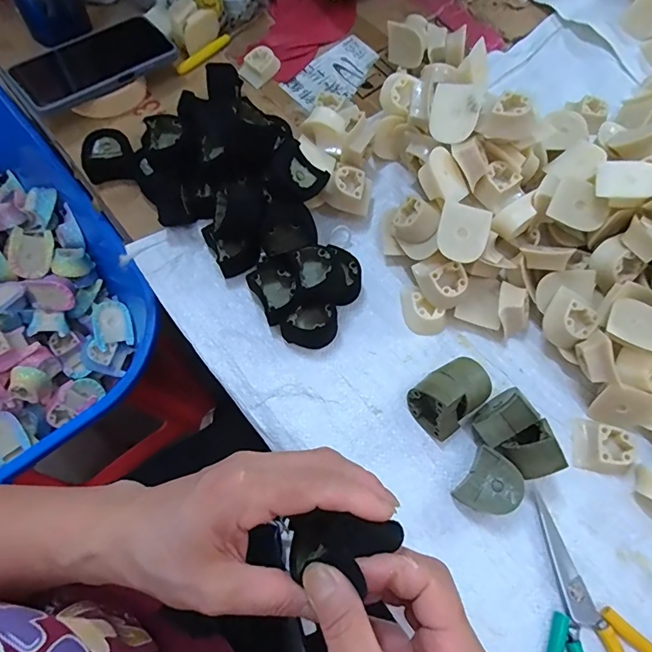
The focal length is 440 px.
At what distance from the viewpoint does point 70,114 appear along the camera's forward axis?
0.464 metres

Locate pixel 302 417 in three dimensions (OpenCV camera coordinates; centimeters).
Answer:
(-2.0, 7.8, 37.7)

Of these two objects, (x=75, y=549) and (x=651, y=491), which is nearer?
(x=75, y=549)

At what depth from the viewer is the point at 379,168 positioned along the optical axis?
47.9cm

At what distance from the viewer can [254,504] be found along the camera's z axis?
0.690 feet

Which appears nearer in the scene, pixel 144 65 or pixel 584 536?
pixel 584 536

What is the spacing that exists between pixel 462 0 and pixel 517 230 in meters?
0.366

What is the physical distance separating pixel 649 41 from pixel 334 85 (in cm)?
39.2

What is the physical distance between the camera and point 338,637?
0.644ft

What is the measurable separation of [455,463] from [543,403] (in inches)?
3.87

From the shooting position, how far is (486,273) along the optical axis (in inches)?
16.01

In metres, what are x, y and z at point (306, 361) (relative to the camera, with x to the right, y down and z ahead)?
(-0.017, 0.032, 0.397)

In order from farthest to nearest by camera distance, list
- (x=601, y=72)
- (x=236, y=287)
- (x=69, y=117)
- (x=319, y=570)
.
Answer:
(x=601, y=72)
(x=69, y=117)
(x=236, y=287)
(x=319, y=570)

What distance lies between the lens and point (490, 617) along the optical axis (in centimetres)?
32.5

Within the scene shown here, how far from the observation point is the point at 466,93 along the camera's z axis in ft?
1.276

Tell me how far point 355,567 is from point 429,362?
214 mm

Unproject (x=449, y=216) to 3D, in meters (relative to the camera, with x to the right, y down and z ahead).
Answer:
(0.103, -0.091, 0.370)

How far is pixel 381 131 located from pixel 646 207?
24.4 cm

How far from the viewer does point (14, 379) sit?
491mm

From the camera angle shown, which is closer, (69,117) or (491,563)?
(491,563)

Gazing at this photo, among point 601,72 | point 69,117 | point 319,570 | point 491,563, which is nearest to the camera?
point 319,570

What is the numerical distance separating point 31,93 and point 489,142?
504mm

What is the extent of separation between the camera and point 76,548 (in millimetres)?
220
